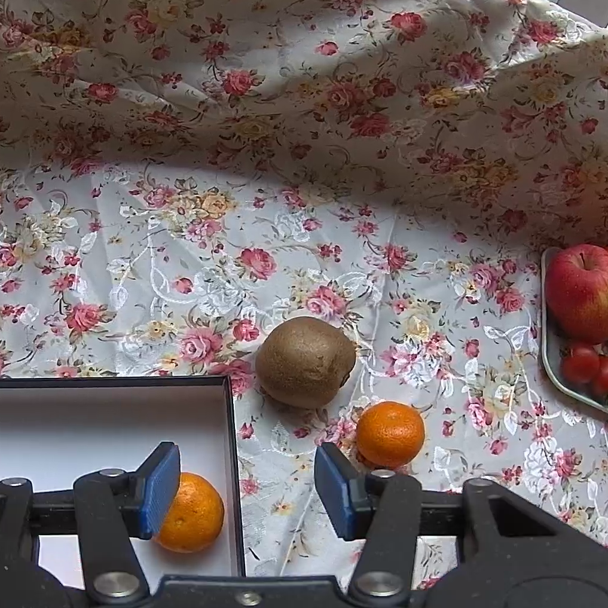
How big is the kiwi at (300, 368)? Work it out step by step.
True span ≈ 5.0 cm
Endpoints: (282, 402), (325, 322)
Span in pixels = sqrt((325 - 282)^2 + (402 - 322)^2) = 91 px
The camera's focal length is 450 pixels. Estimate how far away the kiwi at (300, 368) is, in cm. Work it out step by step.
Depth = focal length * true span / span in pixels = 450 * 5.0 / 91 = 24.7 cm
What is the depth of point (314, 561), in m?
0.229
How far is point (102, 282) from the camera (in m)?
0.288
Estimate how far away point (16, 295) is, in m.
0.280
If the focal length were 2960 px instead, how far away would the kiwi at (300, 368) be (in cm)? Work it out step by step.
Depth = focal length * true span / span in pixels = 2960 * 5.0 / 91 = 162.6 cm
